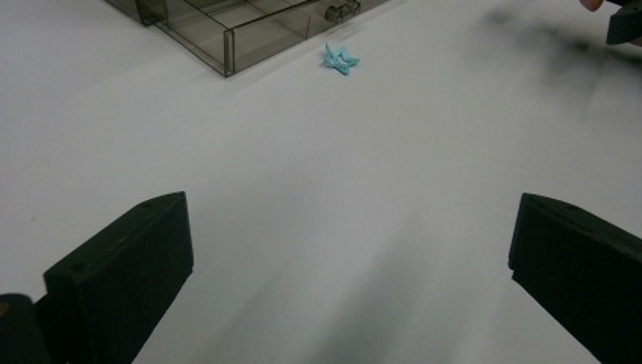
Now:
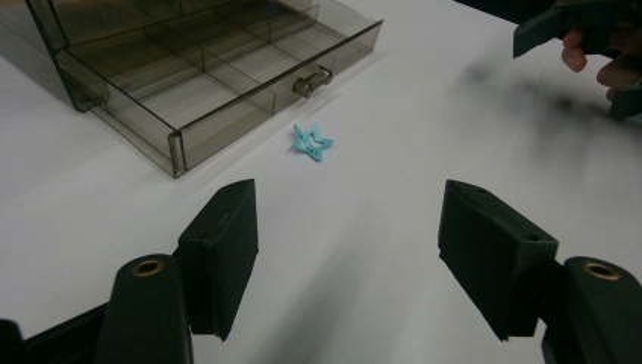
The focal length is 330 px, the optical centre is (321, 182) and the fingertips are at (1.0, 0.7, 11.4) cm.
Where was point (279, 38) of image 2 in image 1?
out of view
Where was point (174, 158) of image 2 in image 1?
[227, 57]
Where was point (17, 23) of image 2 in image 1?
out of view
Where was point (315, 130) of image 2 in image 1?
[343, 52]
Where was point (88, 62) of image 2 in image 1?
out of view
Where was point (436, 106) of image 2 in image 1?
[455, 43]
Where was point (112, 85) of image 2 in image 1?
[172, 3]
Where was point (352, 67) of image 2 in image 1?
[378, 7]
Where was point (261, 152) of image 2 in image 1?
[296, 64]
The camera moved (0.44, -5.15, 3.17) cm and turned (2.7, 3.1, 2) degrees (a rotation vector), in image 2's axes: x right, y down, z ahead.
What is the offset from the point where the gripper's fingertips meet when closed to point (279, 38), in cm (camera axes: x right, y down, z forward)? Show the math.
In image 1: out of view, so can't triangulate
Depth by eye: about 29.2 cm
Right of the camera = (x - centre x) * depth / focal length = (279 - 321) * 29.2 / 330 = -3.7 cm
Down from the camera = (y - centre y) * depth / focal length = (38 - 182) * 29.2 / 330 = -12.7 cm
From the fingertips = (right, down, depth) - fingertips = (-3.7, -12.7, 29.2) - (1.0, 0.7, 11.4) = (-4.7, -13.4, 17.8) cm
Between the fingers? no
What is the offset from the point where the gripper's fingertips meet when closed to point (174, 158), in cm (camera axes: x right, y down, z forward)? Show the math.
In image 1: (227, 57)
Lens distortion: small
Without the rotation = (227, 57) rotated by (-2.7, -3.1, -2) degrees = (205, 76)
Shift in y = 76 - 158 = -82 px
Pixels from centre = 76 - 182 = -106 px
Depth = (focal length * move down - pixels from centre * move ahead) / shift = (330 * (-5.15) - (-106) * 3.17) / (-82) = (-1699.5 - (-336.02)) / (-82) = -1363.48 / (-82) = 16.6 cm
Right of the camera = (x - centre x) * depth / focal length = (174 - 321) * 16.6 / 330 = -7.4 cm
Down from the camera = (y - centre y) * depth / focal length = (158 - 182) * 16.6 / 330 = -1.2 cm
From the fingertips = (right, down, depth) - fingertips = (-7.4, -1.2, 16.6) - (1.0, 0.7, 11.4) = (-8.4, -1.9, 5.2) cm
Between the fingers? no
